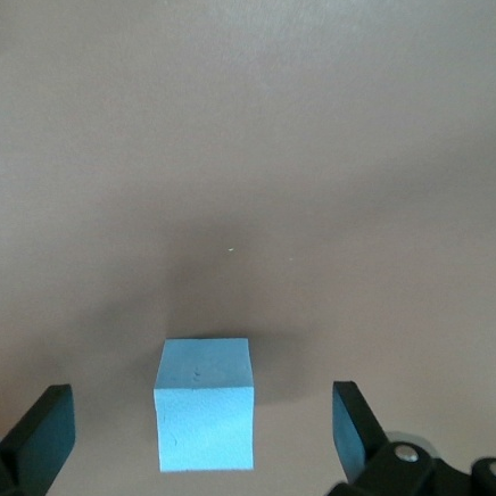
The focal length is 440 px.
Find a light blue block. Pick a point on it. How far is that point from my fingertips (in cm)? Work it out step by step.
Where the fingertips would meet: pixel (203, 390), depth ~ 16.4 cm
Light blue block: pixel (204, 416), depth ~ 26.5 cm
Ahead = object depth - fingertip depth = 26.5 - 16.4 = 10.1 cm
Right of the fingertips ~ -0.6 cm
Down from the fingertips ~ 5.3 cm
Distance = sqrt(ahead**2 + right**2 + down**2) = sqrt(10.1**2 + (-0.6)**2 + 5.3**2) = 11.4 cm
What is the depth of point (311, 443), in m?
0.343
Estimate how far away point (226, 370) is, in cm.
28.0
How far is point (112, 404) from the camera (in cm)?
33.0
